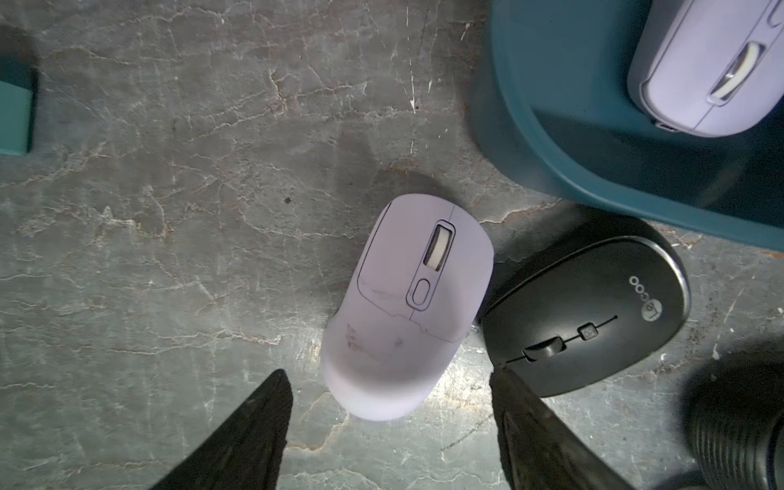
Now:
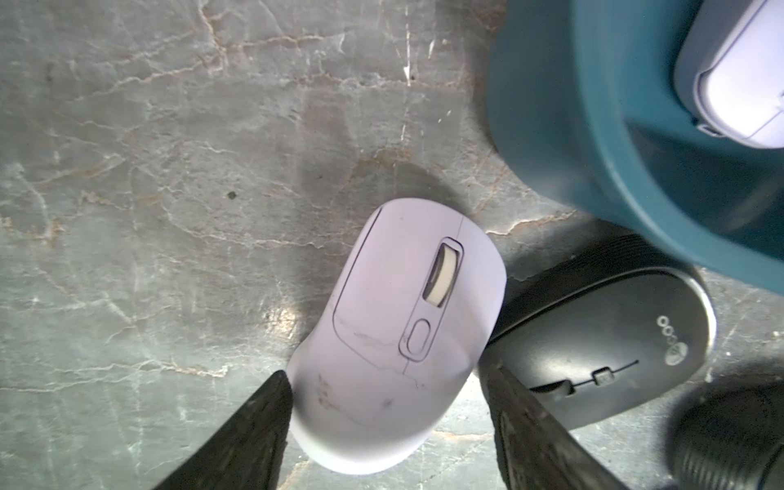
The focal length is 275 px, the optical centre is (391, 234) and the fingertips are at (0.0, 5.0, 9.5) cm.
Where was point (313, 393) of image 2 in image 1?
[344, 340]
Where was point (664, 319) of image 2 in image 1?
[634, 279]
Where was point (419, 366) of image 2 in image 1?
[422, 313]
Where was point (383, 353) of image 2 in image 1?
[394, 304]
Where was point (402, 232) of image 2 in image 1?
[407, 217]
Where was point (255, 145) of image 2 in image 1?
[304, 164]
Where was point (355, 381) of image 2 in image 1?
[373, 325]
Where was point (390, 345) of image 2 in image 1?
[400, 297]
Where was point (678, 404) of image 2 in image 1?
[688, 381]
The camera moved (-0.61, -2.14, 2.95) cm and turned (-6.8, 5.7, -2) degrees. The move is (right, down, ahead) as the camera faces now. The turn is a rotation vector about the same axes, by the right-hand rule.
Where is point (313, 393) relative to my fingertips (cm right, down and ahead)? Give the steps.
In image 1: (344, 340)
Lens distortion: small
Without the rotation = (344, 340) rotated by (6.8, -5.7, 2) degrees = (314, 304)
Shift in y = 304 − 393 = -89 px
Pixels from centre = 304 − 234 = 70 px
Depth = (focal length × move down − pixels from centre × move ahead) ÷ shift = (275 × (-2.14) − 70 × 2.95) ÷ (-89) = (-588.5 − 206.5) ÷ (-89) = -795 ÷ (-89) = 8.9 cm
Right of the camera ≈ -2.5 cm
Down from the camera ≈ 4.9 cm
From the fingertips = (right, down, depth) − fingertips = (-2.5, 4.9, 8.9) − (0.0, 5.0, 9.5) = (-2.5, -0.1, -0.6) cm
Is that point where the fingertips would close? maybe
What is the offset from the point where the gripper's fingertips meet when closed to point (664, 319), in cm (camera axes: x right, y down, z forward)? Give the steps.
In image 1: (634, 279)
Lens distortion: small
Without the rotation = (634, 279) rotated by (6.8, -5.7, 2) degrees = (585, 251)
Shift in x = 585 − 664 = -79 px
Pixels from centre = 585 − 391 = 194 px
Depth = (focal length × move right − pixels from centre × move ahead) ÷ shift = (275 × (-0.61) − 194 × 2.95) ÷ (-79) = (-167.75 − 572.3) ÷ (-79) = -740.05 ÷ (-79) = 9.4 cm
Right of the camera ≈ 9.3 cm
Down from the camera ≈ 2.7 cm
From the fingertips = (right, down, depth) − fingertips = (9.3, 2.7, 9.4) − (0.0, 5.0, 9.5) = (9.3, -2.3, -0.1) cm
Is that point where the fingertips would close? no
